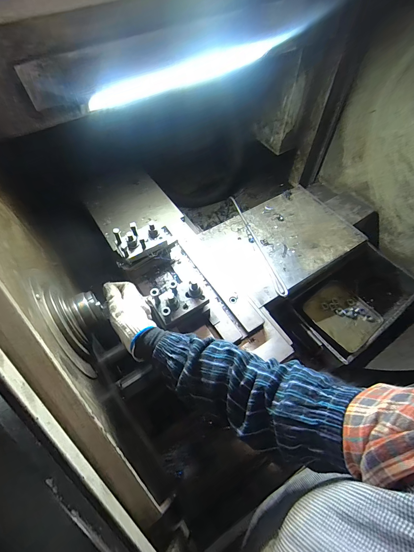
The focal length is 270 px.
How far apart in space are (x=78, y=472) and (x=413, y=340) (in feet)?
2.613

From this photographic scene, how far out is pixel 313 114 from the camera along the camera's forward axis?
35.64 inches

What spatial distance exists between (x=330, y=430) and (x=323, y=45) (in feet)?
2.950

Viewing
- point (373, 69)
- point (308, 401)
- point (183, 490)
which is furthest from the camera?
point (373, 69)

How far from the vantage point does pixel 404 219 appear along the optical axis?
34.53 inches

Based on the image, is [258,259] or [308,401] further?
[258,259]

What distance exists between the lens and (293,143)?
3.345 feet

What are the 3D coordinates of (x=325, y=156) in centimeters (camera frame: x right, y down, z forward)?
(46.2, -46.4, 106.7)

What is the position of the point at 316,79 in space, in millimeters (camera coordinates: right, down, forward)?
(327, -585, 816)

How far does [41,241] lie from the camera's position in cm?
68.5

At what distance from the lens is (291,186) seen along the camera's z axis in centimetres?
116.4

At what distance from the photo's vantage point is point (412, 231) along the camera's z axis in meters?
0.872

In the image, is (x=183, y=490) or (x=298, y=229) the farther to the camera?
(x=298, y=229)

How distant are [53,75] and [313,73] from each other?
2.338 feet

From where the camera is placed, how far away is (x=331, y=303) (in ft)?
2.711

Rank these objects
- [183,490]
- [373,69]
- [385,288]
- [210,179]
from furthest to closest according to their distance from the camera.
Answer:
[210,179] → [385,288] → [373,69] → [183,490]

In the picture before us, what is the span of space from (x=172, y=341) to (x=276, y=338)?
250 mm

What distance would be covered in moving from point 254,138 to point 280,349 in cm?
79.6

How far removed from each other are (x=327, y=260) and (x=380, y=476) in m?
0.628

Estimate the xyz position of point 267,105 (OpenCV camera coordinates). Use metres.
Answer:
(0.195, -0.546, 0.880)

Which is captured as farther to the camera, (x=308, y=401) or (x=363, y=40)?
(x=363, y=40)

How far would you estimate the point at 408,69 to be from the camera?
0.714 meters

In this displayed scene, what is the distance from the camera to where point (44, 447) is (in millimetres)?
204
